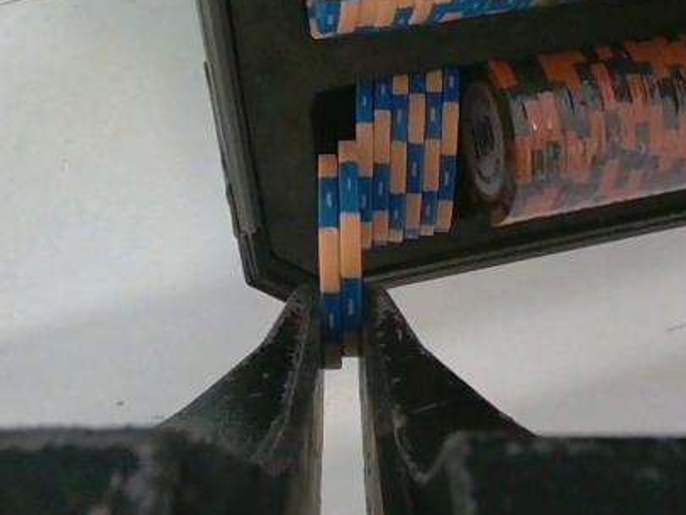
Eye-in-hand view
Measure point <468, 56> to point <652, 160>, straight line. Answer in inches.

1.8 inches

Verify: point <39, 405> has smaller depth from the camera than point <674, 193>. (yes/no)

No

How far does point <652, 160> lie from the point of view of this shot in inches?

6.0 inches

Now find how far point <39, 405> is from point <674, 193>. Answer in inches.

8.2 inches

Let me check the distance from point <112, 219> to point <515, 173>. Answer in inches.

4.7 inches

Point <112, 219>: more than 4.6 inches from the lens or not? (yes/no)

Yes

